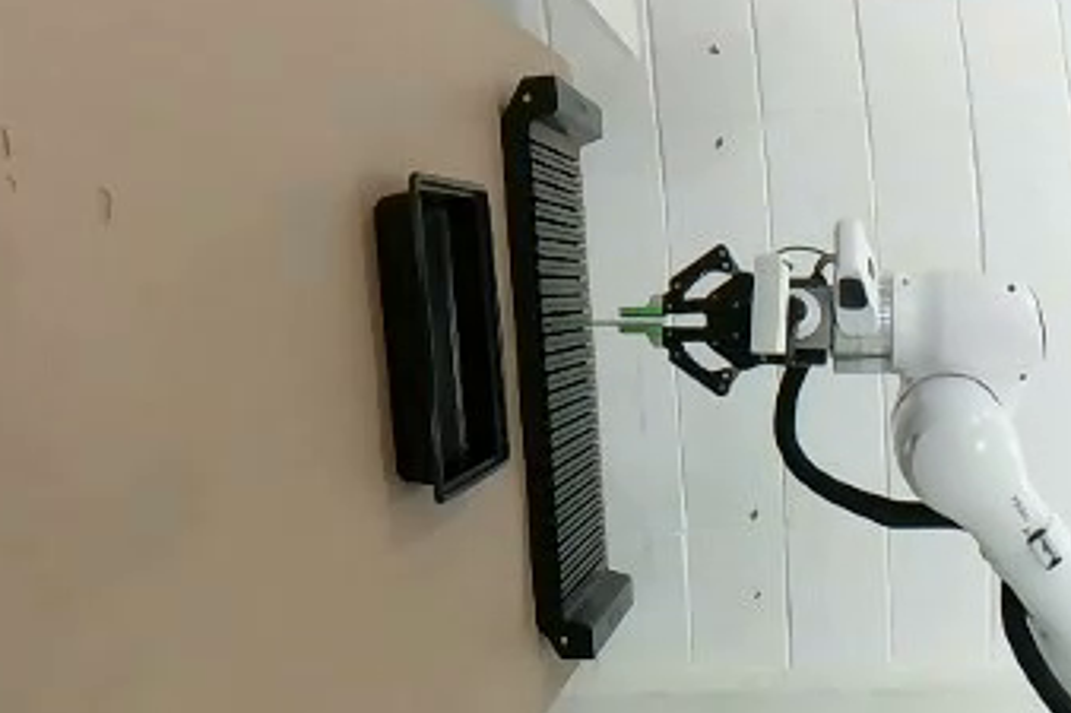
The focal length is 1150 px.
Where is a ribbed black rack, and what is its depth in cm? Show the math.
Location: (546, 128)
Opposite edges: (547, 76), (586, 658)
Size in the image = sqrt((586 - 547)^2 + (658 - 76)^2) = 583 px
True size ≈ 47.5 cm
Depth = focal length * true size / size in the image = 1150 * 47.5 / 583 = 93.7 cm
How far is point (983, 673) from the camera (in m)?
2.04
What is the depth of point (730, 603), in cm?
212.9
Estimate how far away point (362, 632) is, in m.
0.61
